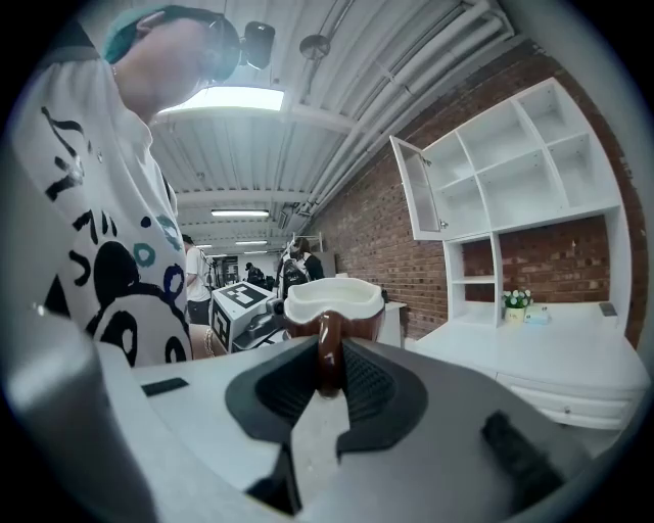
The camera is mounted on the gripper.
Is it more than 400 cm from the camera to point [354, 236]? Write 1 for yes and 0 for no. 0
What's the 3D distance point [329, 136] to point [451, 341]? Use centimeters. Roughly 260.6 cm in a straight line.
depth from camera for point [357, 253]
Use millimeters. 2370 mm or so.
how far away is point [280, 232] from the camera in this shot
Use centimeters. It's 460.5 cm away.
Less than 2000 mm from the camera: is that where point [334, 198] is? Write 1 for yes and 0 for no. 0
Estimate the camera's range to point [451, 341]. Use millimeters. Somewhere near 587 mm.
